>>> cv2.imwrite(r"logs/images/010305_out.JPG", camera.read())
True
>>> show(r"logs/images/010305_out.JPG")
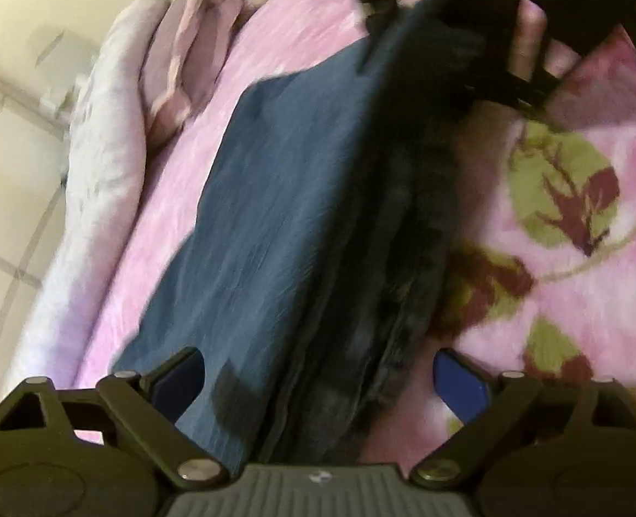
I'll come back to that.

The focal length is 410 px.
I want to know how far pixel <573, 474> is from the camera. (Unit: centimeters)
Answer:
5.2 cm
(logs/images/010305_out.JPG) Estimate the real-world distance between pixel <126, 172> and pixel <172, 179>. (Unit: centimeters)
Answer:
14.9 cm
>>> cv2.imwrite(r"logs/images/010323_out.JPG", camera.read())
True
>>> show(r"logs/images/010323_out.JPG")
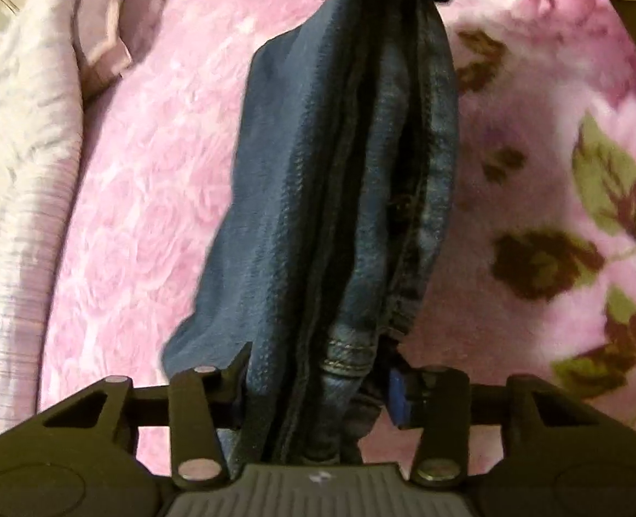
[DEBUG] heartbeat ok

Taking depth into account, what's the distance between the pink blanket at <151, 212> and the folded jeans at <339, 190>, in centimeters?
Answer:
41.0 cm
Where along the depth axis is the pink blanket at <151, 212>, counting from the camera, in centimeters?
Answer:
46.9 cm
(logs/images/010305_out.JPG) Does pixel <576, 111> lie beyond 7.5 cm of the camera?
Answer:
yep
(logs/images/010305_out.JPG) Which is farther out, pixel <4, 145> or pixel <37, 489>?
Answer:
pixel <4, 145>
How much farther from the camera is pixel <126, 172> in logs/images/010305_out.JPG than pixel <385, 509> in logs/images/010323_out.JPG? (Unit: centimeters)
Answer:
72.1 cm
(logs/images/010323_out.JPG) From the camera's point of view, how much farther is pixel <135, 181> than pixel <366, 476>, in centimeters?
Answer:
46.7 cm
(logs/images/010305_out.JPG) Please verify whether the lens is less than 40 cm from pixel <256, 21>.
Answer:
nope
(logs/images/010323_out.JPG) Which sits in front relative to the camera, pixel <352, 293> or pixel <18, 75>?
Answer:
pixel <352, 293>
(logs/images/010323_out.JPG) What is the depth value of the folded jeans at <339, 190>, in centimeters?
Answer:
11.8 cm
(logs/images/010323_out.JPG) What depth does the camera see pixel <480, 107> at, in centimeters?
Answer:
24.8 cm
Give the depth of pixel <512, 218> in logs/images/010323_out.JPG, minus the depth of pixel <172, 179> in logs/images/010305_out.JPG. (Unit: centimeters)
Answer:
-49.3 cm
